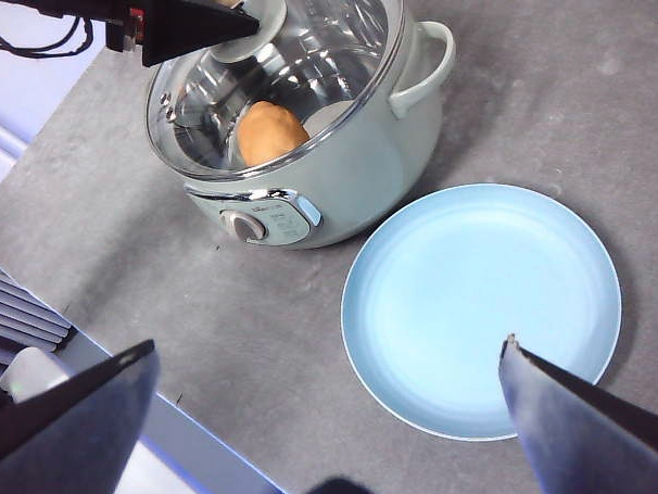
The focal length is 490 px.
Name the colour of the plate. Light blue
Am I, at my fingertips, closer than 60 cm to the plate located at 481,308? True or false? true
What advance is still needed to bring the fingertips level with the spot located at 270,130? Tell me briefly. 30.9 cm forward.
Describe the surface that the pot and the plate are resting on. They are resting on a flat grey surface that looks like a tabletop or counter.
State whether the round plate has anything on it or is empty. The plate is empty.
how far left-right is the spot located at 270,130 relative to the hand
Tell me briefly. Just about 5.0 cm left.
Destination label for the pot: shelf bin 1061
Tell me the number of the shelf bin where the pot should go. The pot should go in shelf bin 1061.
